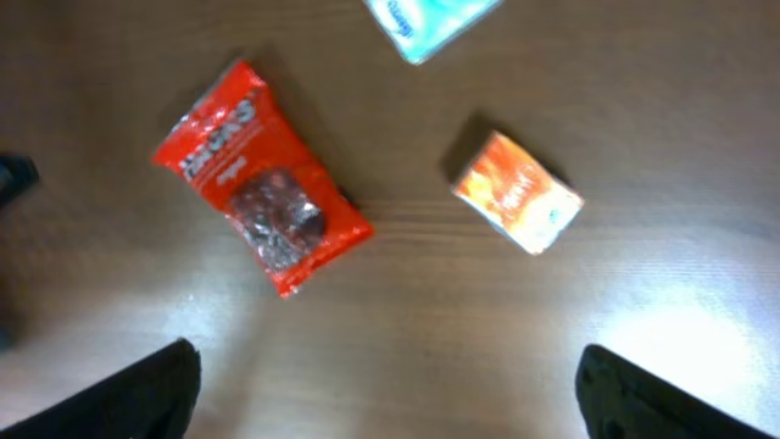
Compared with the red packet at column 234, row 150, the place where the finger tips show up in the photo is lower.
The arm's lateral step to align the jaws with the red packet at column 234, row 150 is 122 millimeters left.
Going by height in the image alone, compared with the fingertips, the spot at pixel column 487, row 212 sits higher.
